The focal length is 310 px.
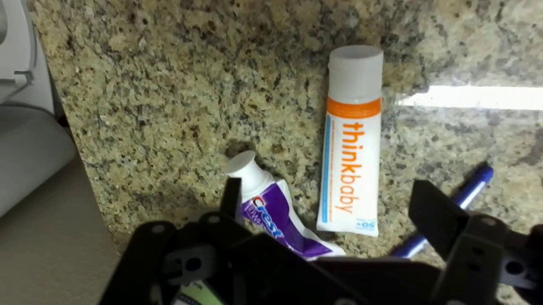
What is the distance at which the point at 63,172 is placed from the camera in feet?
3.029

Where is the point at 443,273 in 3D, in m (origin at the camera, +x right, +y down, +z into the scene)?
(0.045, 0.031, 0.081)

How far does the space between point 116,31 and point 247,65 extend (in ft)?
0.386

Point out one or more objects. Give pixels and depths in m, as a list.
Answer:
- slim blue-and-white toothbrush (475, 189): 0.230 m
- speckled worktop (169, 93): 0.276 m
- crumpled purple-and-white Crest tube (272, 212): 0.262 m
- white thinkbaby tube (352, 169): 0.234 m

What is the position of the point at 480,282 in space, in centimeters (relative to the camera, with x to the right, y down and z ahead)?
(5.2, 3.2, 7.8)

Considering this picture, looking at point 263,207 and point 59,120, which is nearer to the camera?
point 263,207

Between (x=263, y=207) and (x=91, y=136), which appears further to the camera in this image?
(x=91, y=136)

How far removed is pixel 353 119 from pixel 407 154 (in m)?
0.063

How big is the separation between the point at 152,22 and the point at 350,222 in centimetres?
23.1

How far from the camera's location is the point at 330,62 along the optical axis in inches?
8.06

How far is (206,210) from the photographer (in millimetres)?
328

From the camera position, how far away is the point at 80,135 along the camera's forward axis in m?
0.329

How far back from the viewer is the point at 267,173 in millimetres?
268

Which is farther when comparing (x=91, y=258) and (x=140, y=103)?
(x=91, y=258)

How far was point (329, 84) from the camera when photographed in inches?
8.45

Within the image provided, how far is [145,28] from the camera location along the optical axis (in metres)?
0.254

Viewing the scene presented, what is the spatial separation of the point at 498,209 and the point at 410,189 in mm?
65

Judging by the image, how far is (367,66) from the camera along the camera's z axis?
0.194 metres
